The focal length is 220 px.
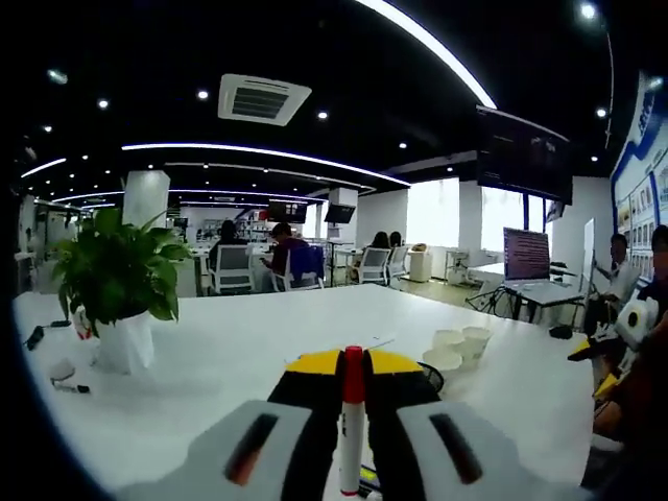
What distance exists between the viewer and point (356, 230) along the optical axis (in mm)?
5573

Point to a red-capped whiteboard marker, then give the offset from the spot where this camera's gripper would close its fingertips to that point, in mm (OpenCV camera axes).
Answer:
(350,438), offset (3, 59, -29)

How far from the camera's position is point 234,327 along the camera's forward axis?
1.845 feet

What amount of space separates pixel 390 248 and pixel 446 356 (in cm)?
297.9

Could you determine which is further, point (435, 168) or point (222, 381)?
point (435, 168)

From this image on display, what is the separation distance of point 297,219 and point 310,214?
165.1 centimetres

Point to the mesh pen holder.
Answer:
(430,374)

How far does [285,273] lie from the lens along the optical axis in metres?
2.37

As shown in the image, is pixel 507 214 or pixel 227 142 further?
pixel 507 214

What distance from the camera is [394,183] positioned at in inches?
207.36

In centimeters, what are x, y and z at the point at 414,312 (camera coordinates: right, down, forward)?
(25.4, 22.7, 79.8)

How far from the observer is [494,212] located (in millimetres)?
3903

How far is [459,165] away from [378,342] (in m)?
5.07

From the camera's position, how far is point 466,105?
84.02 inches

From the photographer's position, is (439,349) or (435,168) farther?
(435,168)

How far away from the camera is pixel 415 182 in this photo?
534.5 centimetres

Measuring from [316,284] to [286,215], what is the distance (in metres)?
1.37

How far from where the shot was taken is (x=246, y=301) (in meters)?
0.82

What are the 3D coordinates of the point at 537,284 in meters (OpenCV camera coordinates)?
(0.838, 0.137, 0.705)
